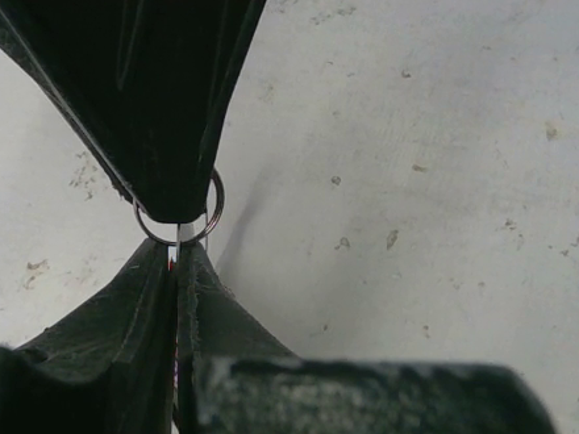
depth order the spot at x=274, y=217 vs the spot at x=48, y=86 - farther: The spot at x=274, y=217.
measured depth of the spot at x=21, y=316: 319 millimetres.
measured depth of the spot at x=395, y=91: 337 millimetres.
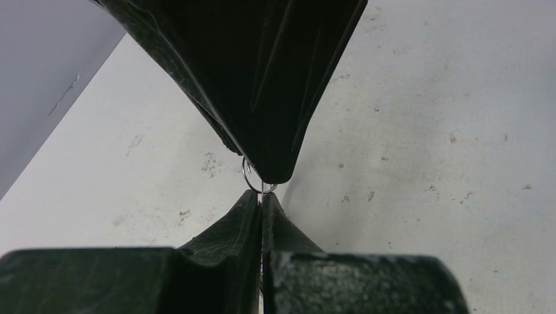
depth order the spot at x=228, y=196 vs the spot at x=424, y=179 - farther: The spot at x=228, y=196.
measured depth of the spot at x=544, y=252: 227 millimetres.
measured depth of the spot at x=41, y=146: 507 millimetres.
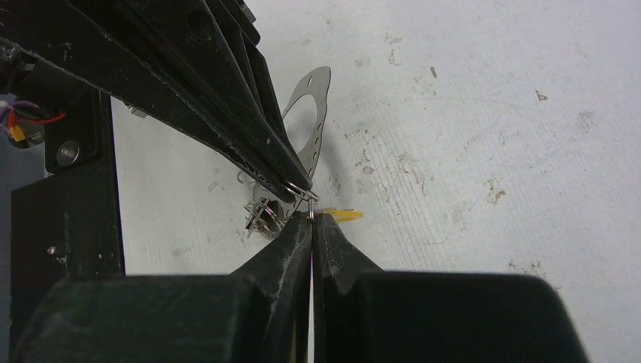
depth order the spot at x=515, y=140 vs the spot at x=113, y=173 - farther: The spot at x=113, y=173.
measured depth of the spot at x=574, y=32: 288 millimetres.
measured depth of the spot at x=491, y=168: 274 millimetres.
